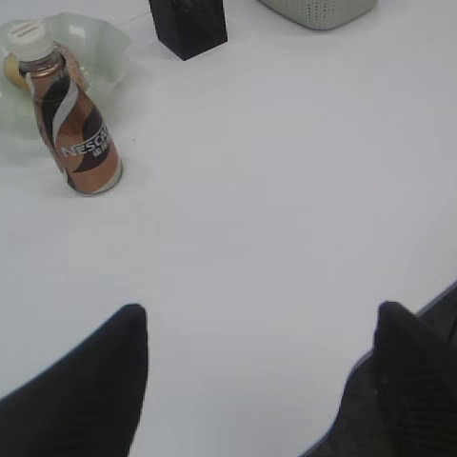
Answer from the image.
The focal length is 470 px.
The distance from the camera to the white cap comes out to 0.361 meters.
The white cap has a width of 0.030 meters.
